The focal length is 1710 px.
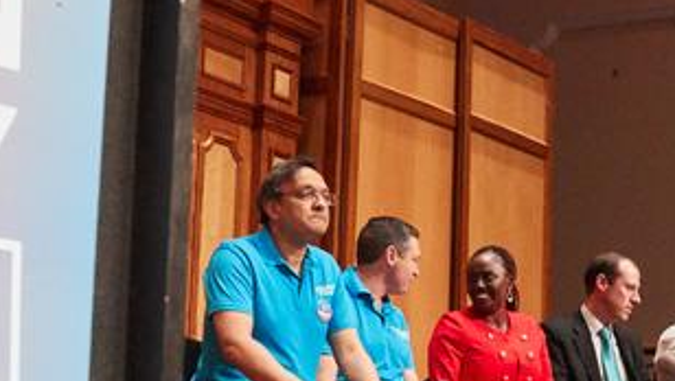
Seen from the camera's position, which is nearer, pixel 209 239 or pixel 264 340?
pixel 264 340

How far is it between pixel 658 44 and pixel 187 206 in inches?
322

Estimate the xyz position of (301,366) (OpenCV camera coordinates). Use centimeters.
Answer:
(-9, 42, 407)

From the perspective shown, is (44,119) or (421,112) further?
(421,112)

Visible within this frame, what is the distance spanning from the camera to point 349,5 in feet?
22.7

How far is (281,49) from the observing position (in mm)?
6732

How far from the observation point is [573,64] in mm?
9612

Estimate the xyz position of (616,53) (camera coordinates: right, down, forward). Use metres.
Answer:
(1.56, -0.77, 9.52)

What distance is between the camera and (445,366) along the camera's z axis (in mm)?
5022

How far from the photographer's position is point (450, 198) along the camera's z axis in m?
7.47

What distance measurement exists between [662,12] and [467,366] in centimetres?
476

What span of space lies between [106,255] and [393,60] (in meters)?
5.71

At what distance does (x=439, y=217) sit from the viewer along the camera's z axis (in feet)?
24.2

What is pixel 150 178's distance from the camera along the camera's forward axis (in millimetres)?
1486

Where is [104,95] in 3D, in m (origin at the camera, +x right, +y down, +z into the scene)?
(-0.20, -0.08, 1.47)

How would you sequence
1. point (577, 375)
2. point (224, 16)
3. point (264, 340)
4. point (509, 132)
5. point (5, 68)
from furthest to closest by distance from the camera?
point (509, 132) → point (224, 16) → point (577, 375) → point (264, 340) → point (5, 68)

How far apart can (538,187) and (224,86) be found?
2165mm

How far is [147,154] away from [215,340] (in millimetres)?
2570

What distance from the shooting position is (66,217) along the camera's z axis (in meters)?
1.42

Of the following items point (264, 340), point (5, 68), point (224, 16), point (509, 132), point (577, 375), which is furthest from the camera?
point (509, 132)

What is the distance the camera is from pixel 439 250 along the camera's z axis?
7334 millimetres

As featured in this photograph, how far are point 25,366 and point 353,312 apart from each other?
10.1 feet

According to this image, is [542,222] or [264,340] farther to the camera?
[542,222]
